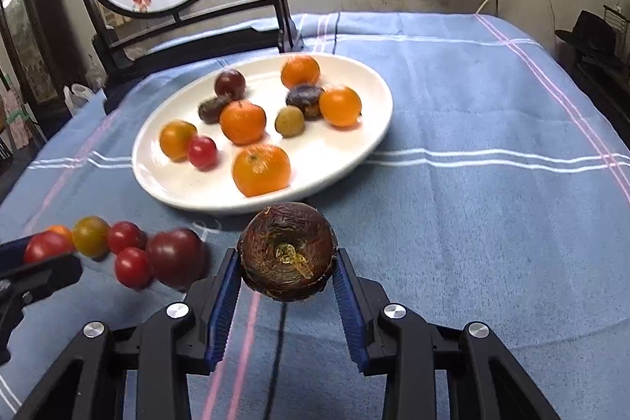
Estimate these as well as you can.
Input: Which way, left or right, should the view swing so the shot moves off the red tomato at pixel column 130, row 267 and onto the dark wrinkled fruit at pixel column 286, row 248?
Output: right
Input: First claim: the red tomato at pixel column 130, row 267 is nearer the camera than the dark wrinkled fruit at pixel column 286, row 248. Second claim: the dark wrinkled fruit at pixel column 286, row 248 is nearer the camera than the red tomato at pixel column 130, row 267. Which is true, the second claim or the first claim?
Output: the second claim
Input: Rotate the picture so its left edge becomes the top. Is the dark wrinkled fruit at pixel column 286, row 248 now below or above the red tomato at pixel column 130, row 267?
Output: below
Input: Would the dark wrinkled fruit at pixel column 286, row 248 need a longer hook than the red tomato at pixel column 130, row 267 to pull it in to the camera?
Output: no
